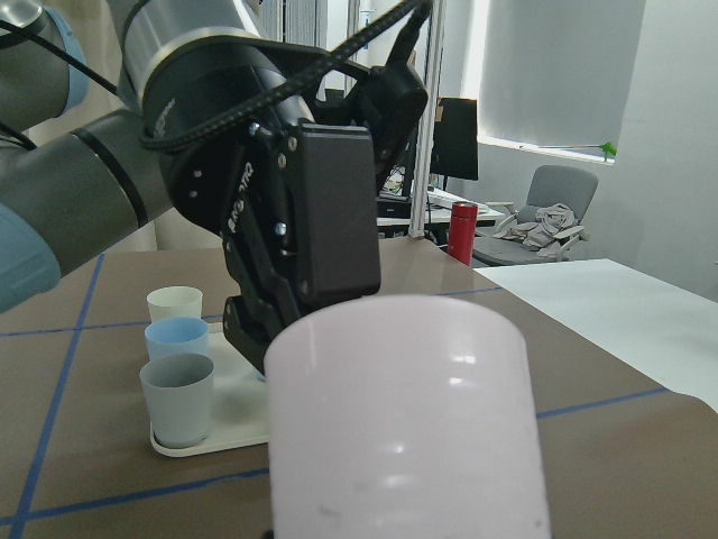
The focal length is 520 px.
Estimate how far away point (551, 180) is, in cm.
301.5
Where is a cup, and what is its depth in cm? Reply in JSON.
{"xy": [191, 392], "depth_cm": 53.9}
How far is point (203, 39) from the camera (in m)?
0.27
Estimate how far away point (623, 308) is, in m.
1.29
